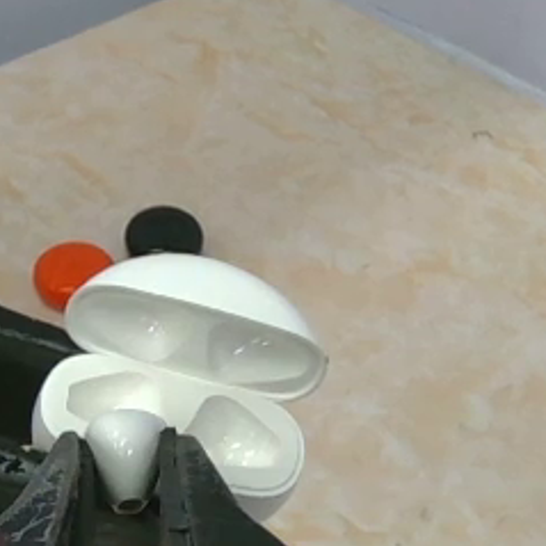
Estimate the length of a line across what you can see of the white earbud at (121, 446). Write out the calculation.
True size ≈ 1.5 cm
Opposite edges: (109, 502), (130, 410)
Size in pixels = √((130 − 109)² + (502 − 410)²) = 94 px
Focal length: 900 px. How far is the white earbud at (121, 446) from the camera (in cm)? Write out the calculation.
Depth = focal length × true size ÷ size in pixels = 900 × 1.5 ÷ 94 = 14.4 cm
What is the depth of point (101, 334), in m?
0.160
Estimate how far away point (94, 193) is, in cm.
60.9
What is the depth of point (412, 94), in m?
0.701
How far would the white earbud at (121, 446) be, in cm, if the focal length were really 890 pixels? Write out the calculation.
Depth = focal length × true size ÷ size in pixels = 890 × 1.5 ÷ 94 = 14.2 cm
